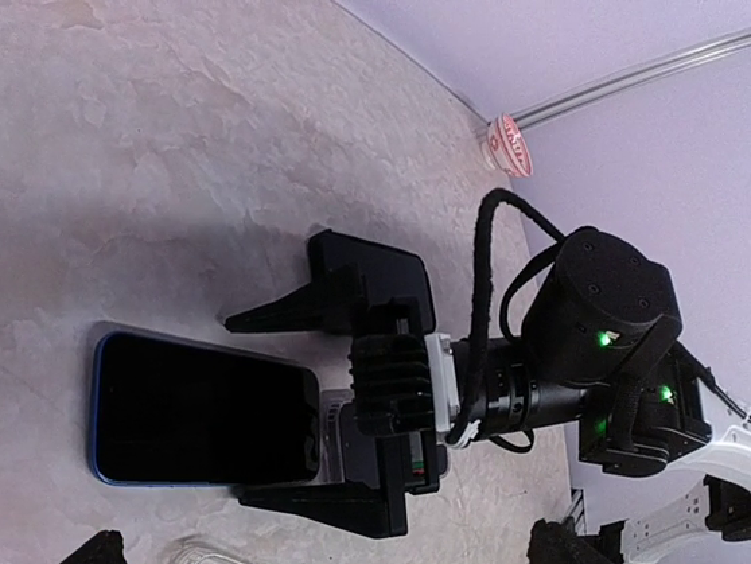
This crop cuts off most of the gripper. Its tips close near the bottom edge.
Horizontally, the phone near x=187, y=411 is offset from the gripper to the left.
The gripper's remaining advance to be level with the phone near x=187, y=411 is 12.4 cm.
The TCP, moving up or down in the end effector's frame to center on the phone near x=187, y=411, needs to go 5.2 cm down.
